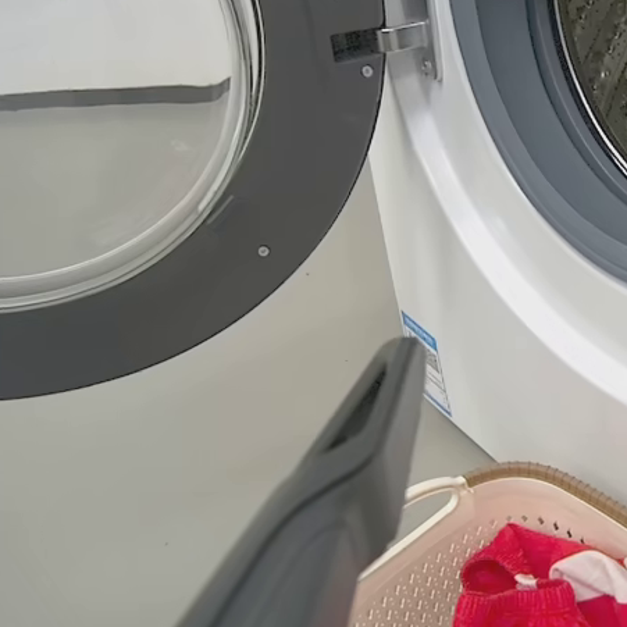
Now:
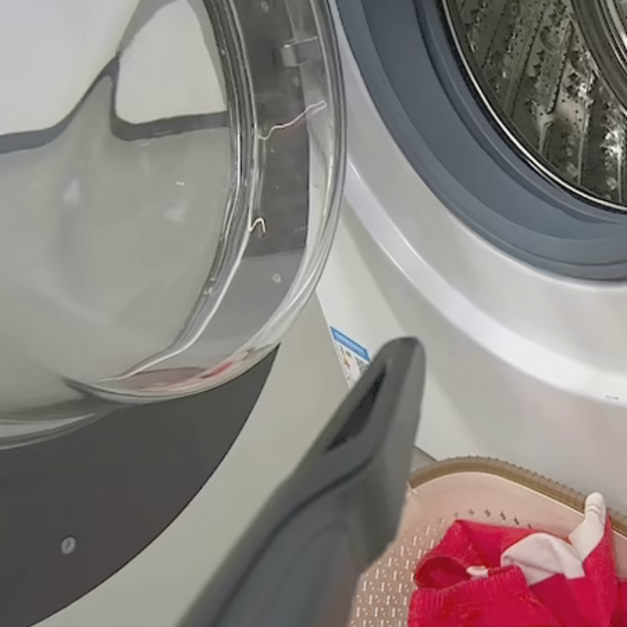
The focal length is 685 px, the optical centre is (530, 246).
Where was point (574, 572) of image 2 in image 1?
[626, 597]
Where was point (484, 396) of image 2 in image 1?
[555, 409]
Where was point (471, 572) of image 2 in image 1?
[519, 580]
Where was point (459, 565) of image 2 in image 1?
[507, 570]
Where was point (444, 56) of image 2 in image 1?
[548, 53]
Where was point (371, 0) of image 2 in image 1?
out of view
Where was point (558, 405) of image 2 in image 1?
out of view
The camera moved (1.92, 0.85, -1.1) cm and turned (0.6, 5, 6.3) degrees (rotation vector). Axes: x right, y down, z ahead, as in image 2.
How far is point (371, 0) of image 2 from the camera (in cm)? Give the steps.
Same point in image 1: out of view, so can't triangulate
Depth ≈ 46.6 cm
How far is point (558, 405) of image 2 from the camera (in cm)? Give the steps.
Same point in image 1: out of view, so can't triangulate
Depth ≈ 47.6 cm
